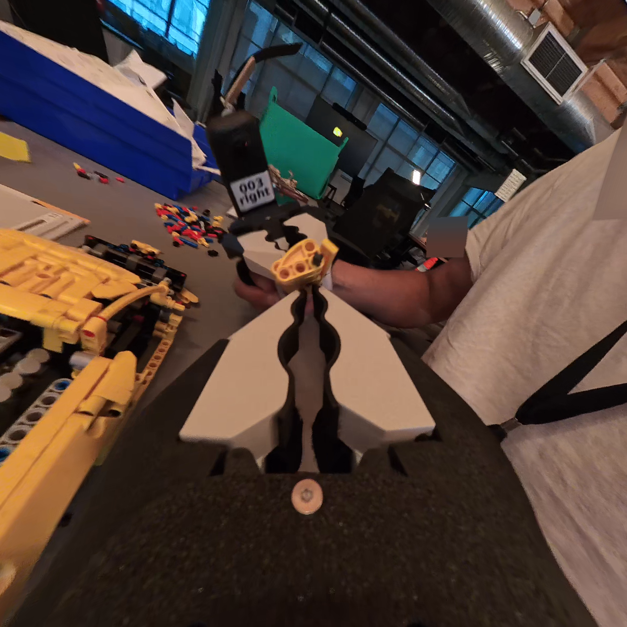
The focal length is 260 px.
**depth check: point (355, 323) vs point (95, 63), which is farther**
Point (95, 63) is the more distant one.

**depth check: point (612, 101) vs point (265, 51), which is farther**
Point (612, 101) is the more distant one.

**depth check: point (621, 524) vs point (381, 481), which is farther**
Point (621, 524) is the more distant one.

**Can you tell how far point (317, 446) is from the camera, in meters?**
About 0.216 metres from the camera.

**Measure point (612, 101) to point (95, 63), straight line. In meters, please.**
It comes to 5.168 metres.

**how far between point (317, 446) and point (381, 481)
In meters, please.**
Around 0.182 metres.

